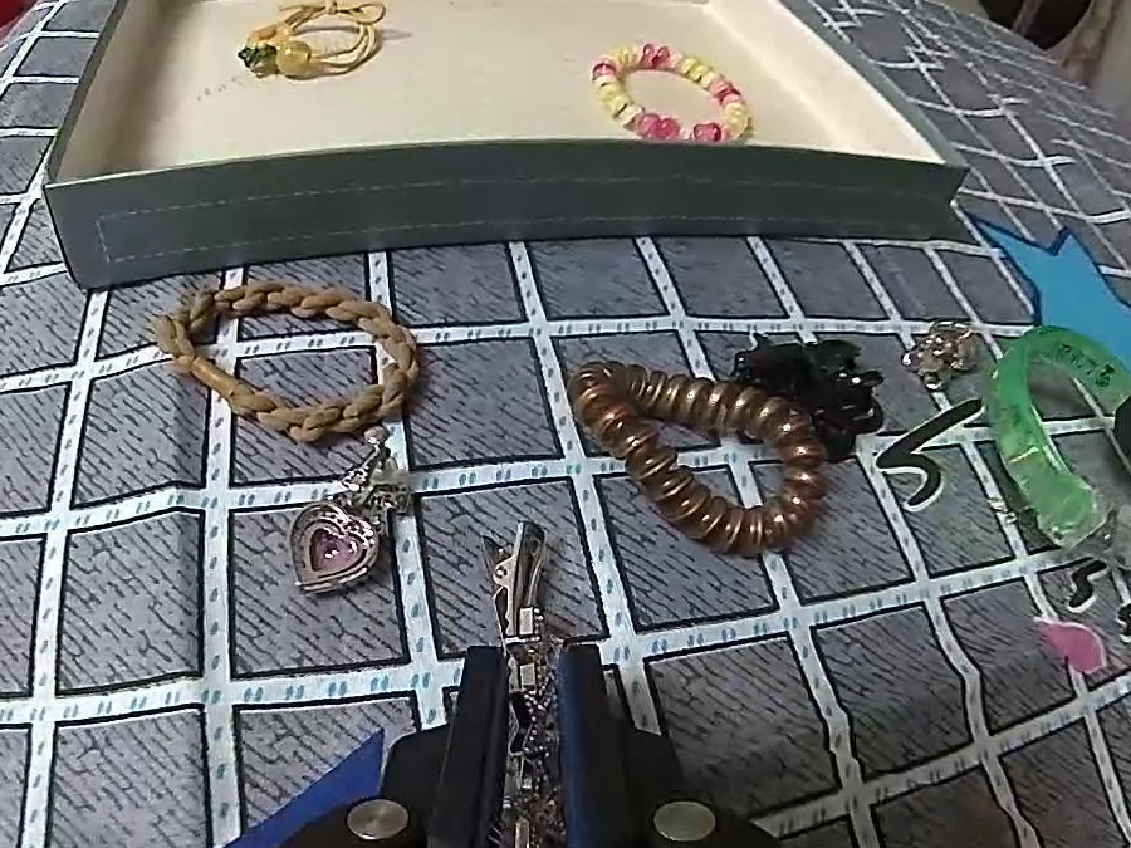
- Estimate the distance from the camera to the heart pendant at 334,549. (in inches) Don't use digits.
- Six inches.
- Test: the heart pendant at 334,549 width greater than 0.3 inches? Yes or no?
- Yes.
